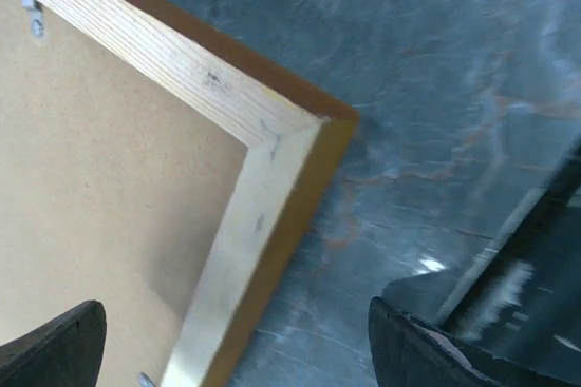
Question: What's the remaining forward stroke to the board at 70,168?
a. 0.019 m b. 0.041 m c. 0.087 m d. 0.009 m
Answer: c

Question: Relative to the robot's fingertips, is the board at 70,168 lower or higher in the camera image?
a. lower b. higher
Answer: b

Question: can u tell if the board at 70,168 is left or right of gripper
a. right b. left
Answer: b

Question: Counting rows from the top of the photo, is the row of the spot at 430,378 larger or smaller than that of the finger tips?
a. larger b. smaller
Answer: a

